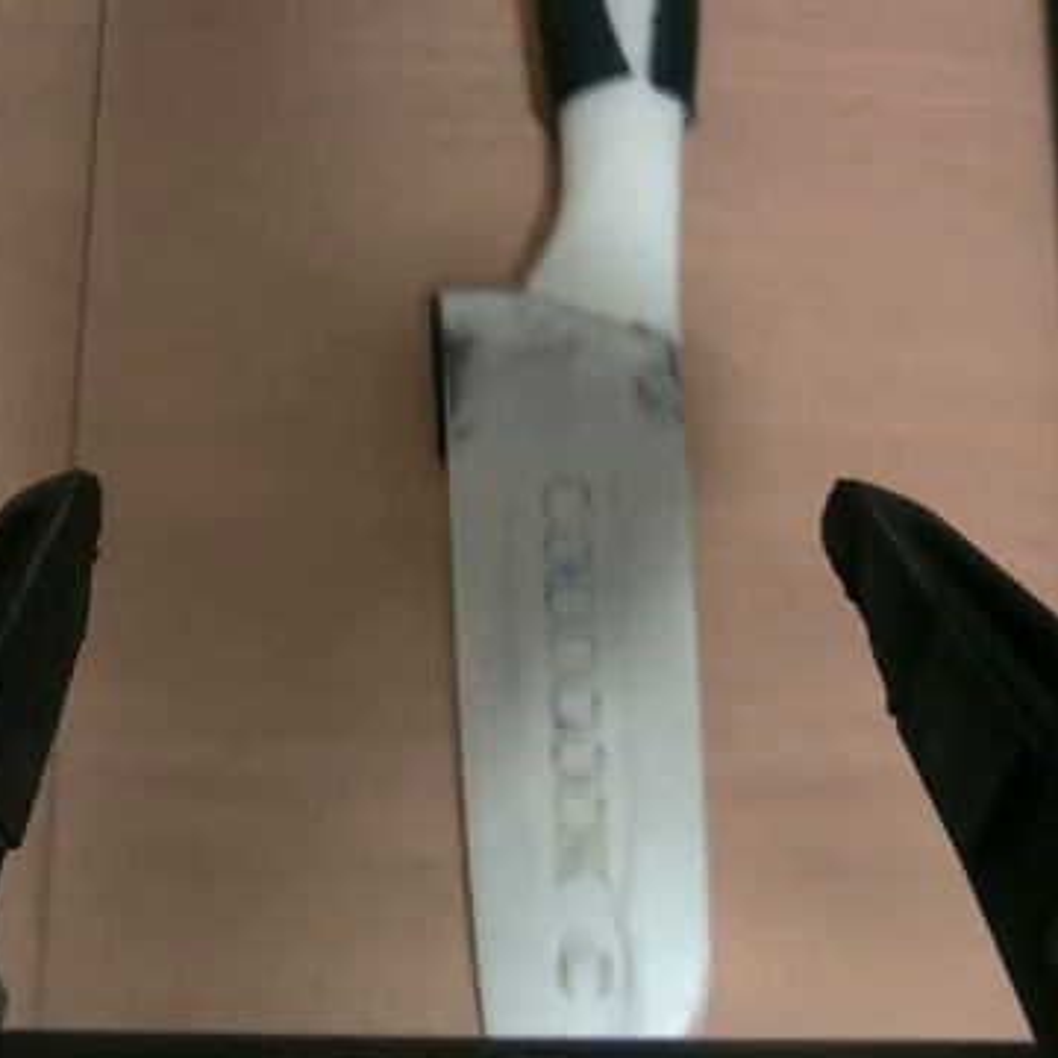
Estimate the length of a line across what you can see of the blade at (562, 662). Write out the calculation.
Physical size ≈ 4.4 cm
Endpoints: (460, 668), (694, 655)
Size in the image = sqrt((694 - 460)^2 + (668 - 655)^2) = 234 px
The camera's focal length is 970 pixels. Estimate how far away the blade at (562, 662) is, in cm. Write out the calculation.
Depth = focal length * physical size / size in the image = 970 * 4.4 / 234 = 18.2 cm
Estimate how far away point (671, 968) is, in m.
0.16
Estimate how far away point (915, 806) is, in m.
0.18
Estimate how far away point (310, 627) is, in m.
0.18
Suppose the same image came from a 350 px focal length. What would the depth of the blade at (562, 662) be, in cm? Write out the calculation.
Depth = focal length * physical size / size in the image = 350 * 4.4 / 234 = 6.6 cm
